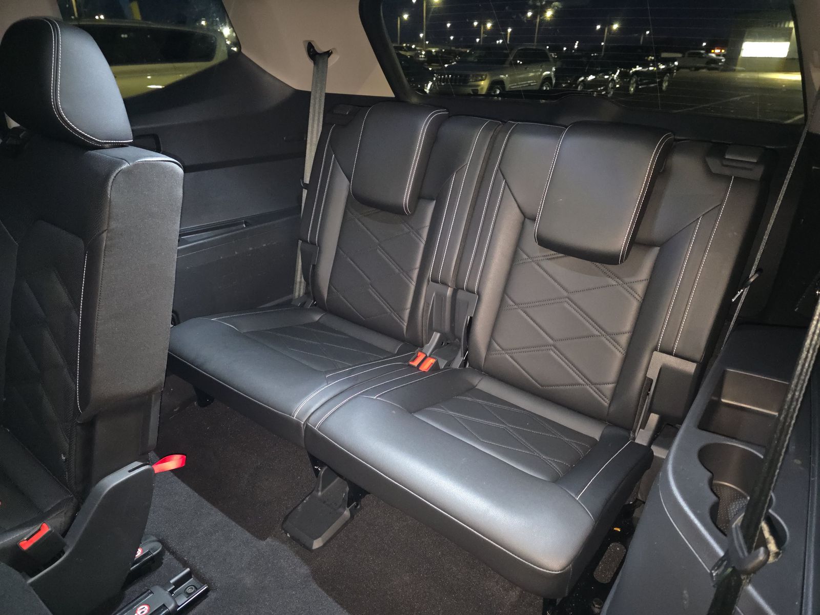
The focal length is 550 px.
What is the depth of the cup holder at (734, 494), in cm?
76.2
